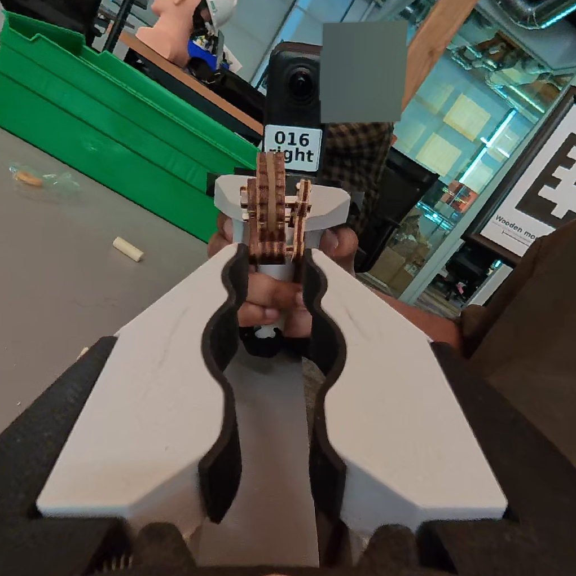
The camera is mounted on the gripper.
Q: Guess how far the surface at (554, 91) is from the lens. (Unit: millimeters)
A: 4501 millimeters
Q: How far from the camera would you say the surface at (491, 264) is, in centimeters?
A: 416.8 centimeters
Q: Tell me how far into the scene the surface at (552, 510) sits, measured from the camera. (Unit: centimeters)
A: 6.4 centimeters
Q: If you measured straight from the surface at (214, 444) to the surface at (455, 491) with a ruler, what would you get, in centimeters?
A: 3.7 centimeters
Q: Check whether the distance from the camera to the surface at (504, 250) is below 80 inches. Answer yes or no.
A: yes
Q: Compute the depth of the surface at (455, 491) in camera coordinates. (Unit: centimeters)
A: 6.6 centimeters
